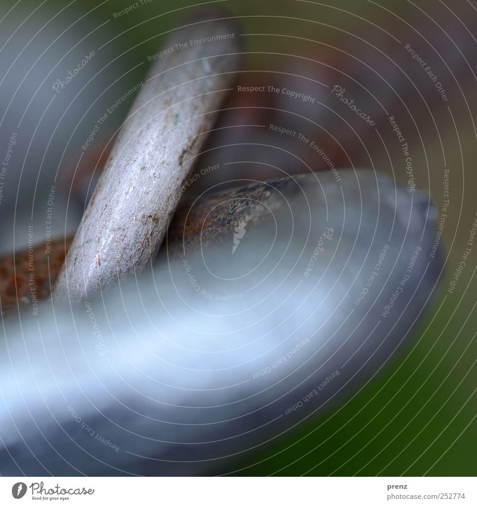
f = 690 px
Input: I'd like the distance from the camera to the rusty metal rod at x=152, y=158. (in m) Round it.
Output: 0.06 m
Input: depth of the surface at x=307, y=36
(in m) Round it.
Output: 0.08 m
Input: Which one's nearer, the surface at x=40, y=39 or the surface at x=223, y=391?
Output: the surface at x=223, y=391
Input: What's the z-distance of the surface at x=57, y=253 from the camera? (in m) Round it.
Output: 0.07 m
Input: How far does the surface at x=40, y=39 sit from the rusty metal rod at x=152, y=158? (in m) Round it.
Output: 0.03 m
